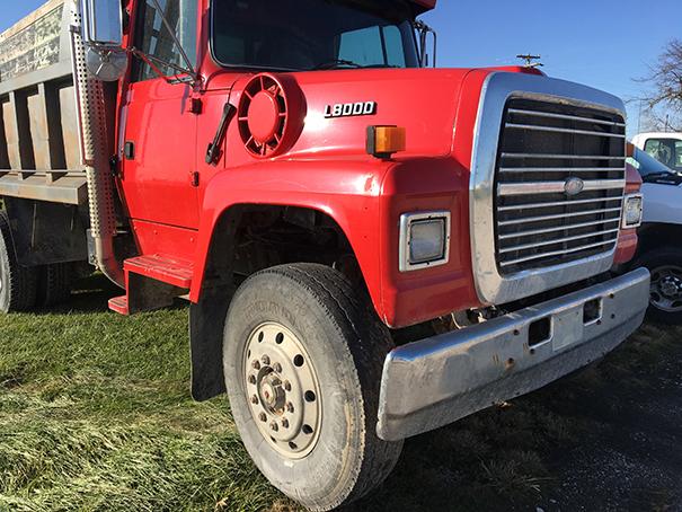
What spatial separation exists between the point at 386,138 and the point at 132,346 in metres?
3.27

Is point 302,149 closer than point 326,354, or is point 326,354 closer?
point 326,354

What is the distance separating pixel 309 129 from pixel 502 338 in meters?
1.27

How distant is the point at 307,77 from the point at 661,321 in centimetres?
435

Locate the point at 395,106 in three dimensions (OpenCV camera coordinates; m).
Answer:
(0.23, -0.64, 2.49)

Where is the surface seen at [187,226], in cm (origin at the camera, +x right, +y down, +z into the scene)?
(-90, -18, 340)

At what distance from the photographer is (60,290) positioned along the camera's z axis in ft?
19.0

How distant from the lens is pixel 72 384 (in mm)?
3904

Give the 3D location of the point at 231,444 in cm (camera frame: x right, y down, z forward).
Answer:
(-57, 99, 302)

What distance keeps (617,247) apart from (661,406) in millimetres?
1305

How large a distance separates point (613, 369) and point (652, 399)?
1.62 ft

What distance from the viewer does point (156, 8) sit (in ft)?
10.7

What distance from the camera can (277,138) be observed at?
2.72m

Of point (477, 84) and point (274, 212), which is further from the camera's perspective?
point (274, 212)

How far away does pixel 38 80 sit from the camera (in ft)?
15.2

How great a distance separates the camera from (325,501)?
244 centimetres

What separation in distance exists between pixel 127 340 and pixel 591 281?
3546mm

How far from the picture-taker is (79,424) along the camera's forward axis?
3256 millimetres

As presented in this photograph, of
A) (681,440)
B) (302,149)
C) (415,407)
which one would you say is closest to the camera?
(415,407)

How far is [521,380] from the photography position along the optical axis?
2455mm

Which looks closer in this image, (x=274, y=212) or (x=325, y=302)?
(x=325, y=302)

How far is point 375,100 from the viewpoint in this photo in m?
2.54

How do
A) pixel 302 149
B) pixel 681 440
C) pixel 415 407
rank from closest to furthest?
1. pixel 415 407
2. pixel 302 149
3. pixel 681 440
